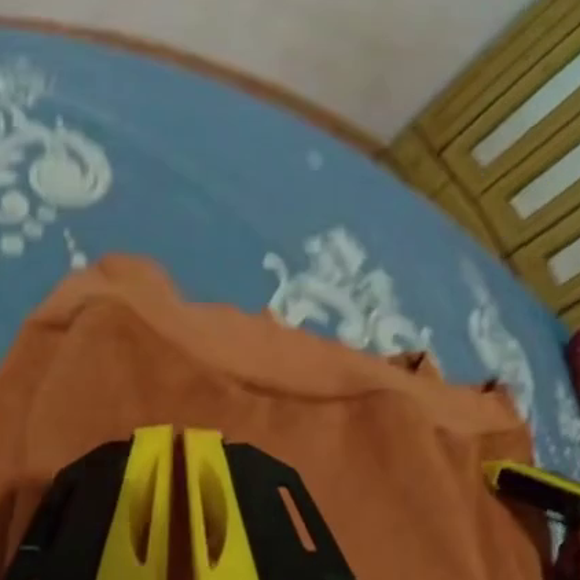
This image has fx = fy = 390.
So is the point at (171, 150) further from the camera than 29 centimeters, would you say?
Yes
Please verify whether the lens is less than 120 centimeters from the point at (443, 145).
No
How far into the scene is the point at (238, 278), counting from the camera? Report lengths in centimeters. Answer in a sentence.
The camera is separated from the point at (238, 278) by 36.8 centimeters.
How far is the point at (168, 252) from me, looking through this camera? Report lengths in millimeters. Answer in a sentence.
From the lens, the point at (168, 252) is about 337 millimeters away.
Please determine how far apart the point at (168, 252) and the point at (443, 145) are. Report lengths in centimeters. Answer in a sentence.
The straight-line distance between the point at (168, 252) and the point at (443, 145) is 279.5 centimeters.
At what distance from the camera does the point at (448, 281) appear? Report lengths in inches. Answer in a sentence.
Measured from the camera, the point at (448, 281) is 28.9 inches away.
